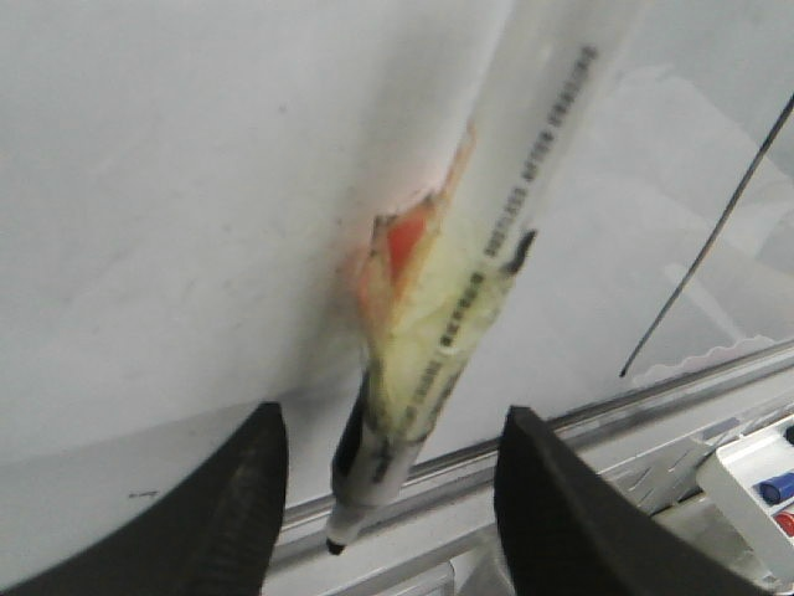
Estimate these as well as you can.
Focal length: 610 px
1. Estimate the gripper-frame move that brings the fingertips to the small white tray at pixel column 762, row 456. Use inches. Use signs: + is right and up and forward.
+10.7, -8.4, +10.9
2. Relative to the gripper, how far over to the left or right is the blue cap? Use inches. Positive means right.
+10.4
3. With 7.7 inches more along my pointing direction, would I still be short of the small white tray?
Yep
